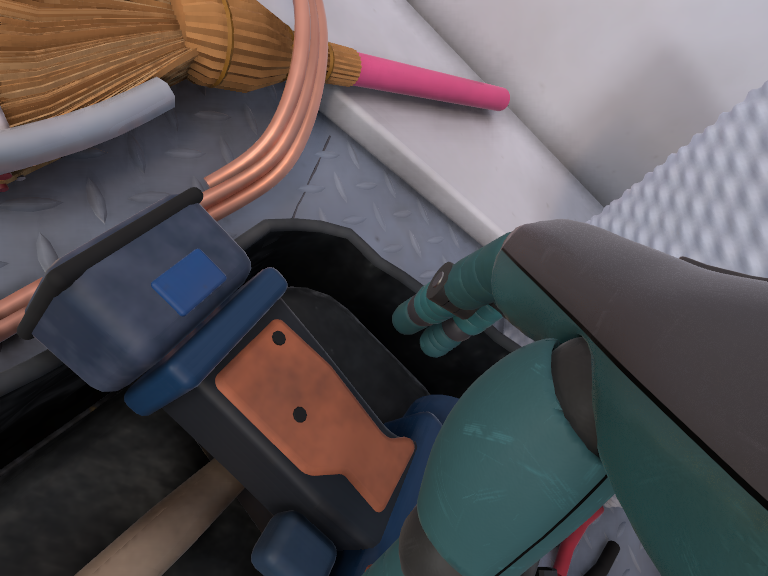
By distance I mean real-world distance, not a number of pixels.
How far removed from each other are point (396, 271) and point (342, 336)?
4.9 cm

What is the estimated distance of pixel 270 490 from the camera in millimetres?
165

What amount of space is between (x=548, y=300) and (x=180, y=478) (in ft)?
0.518

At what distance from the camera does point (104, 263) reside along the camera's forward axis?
5.28 inches

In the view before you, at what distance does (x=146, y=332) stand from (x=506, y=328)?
369 millimetres

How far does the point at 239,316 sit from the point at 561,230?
0.344 ft

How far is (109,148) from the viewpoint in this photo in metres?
0.275

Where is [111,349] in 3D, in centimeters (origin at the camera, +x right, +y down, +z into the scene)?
(-7.7, 1.7, 13.4)

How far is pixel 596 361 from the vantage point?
2.87 inches

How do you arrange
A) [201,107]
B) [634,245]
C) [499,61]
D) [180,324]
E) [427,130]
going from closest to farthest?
[634,245]
[180,324]
[201,107]
[427,130]
[499,61]

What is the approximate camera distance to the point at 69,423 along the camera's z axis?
0.183 m

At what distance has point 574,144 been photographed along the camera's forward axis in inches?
24.12

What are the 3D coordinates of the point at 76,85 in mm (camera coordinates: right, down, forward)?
(-151, -99, 231)

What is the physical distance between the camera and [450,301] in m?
0.163

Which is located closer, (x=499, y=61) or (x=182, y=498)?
(x=182, y=498)

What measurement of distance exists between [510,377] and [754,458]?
0.123 feet

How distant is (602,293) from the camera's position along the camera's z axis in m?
0.081

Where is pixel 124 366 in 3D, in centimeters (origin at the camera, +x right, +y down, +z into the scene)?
(-7.6, 2.3, 13.8)

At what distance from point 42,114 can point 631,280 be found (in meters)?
0.259

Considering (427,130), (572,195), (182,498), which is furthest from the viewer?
(572,195)

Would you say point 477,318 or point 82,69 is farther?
point 82,69

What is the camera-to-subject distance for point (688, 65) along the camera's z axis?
20.08 inches
